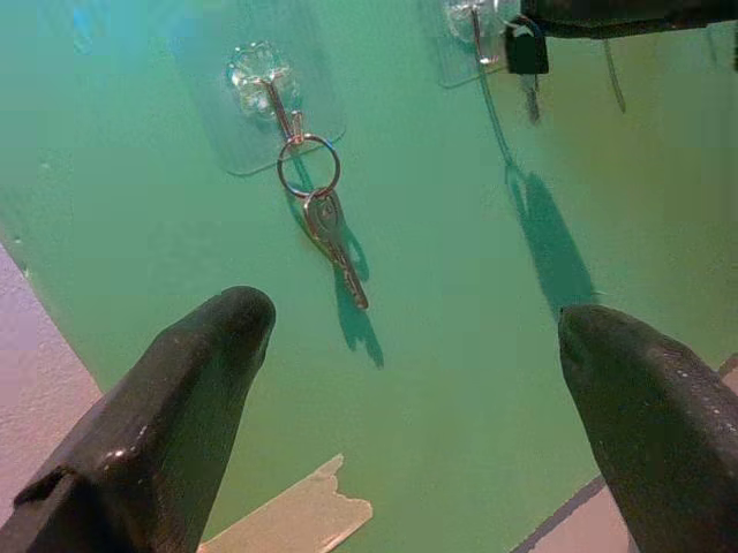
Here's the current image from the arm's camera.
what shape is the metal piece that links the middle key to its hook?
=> it's a round ring.
I'd like the distance from the camera to the spot at 223,31. Use cm.
=> 15.8
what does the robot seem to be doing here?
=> reaching for keys on a hook
Range to the spot at 712,378, in cm?
=> 6.5
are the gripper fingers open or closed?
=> the gripper fingers are open, with a wide gap between them.
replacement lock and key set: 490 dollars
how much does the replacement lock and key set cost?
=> it costs 490 dollars.
Measured from the camera, is the spot at 683,438 farther than the hanging keys at 328,225?
=> No.
